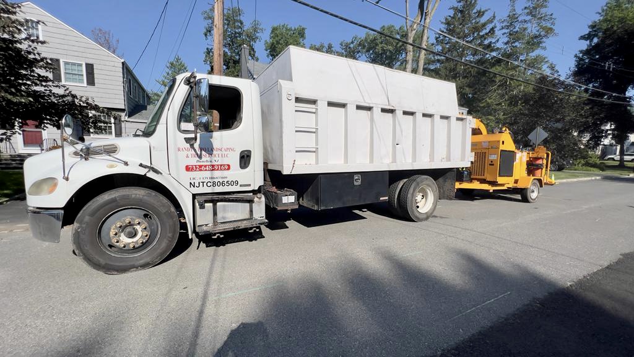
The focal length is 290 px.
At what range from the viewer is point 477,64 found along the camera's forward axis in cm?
3244

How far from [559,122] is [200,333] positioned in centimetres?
2471

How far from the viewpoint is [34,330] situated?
8.36ft

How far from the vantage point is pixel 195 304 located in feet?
9.74

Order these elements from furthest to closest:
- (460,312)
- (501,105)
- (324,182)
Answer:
(501,105) > (324,182) > (460,312)

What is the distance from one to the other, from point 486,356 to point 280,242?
10.9 ft

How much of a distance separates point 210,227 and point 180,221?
951 mm

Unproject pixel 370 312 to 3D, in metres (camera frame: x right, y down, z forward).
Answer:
(0.51, 1.29, 2.81)

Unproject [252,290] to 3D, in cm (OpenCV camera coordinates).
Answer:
(-71, 124, 323)

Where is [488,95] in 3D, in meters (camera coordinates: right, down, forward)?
(19.10, -9.19, 32.53)

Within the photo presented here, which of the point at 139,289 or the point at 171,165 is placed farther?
the point at 171,165

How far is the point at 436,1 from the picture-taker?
16906mm

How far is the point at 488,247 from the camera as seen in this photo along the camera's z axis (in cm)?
475

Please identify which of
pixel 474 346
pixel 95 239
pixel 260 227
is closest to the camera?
pixel 474 346

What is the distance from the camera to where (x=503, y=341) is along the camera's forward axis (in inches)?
95.1

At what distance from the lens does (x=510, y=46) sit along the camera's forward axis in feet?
122

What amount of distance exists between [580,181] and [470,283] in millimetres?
19853

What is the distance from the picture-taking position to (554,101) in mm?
19406

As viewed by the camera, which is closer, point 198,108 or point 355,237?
point 198,108

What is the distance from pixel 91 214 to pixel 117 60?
19.4m

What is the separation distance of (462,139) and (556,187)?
10.8m

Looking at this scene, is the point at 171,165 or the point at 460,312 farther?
the point at 171,165

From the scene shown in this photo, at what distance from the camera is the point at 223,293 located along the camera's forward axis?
3186 millimetres
